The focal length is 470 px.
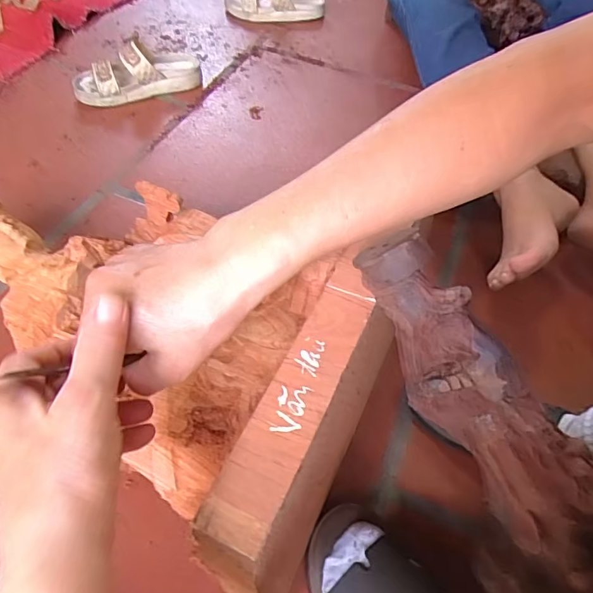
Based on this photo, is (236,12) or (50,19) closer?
(50,19)

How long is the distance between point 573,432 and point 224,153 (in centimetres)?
63.4

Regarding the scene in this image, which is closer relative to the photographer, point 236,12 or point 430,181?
point 430,181

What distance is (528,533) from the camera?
32.0 centimetres

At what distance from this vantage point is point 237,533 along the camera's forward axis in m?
0.24

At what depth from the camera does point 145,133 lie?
31.72 inches

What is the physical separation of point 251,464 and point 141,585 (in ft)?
0.81

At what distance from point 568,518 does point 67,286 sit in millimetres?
438

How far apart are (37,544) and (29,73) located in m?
0.94

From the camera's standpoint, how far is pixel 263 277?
9.72 inches

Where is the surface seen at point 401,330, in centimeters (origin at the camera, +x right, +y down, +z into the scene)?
(7.3, 2.4, 32.6)

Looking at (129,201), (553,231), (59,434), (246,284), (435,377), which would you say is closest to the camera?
(59,434)

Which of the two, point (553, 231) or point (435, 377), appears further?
point (553, 231)

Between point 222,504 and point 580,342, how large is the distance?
0.56 meters

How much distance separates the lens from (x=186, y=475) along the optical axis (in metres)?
0.36

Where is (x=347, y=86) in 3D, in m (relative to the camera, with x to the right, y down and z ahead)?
(0.098, -0.404, 0.910)

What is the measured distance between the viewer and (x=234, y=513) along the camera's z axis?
243 mm

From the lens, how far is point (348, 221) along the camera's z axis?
251 mm

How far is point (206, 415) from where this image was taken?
347 millimetres

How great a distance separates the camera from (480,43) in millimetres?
690

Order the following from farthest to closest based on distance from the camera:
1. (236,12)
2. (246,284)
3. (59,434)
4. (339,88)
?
(236,12), (339,88), (246,284), (59,434)

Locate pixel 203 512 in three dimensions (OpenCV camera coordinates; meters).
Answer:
(-0.048, 0.111, 0.244)

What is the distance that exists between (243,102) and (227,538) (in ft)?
2.64
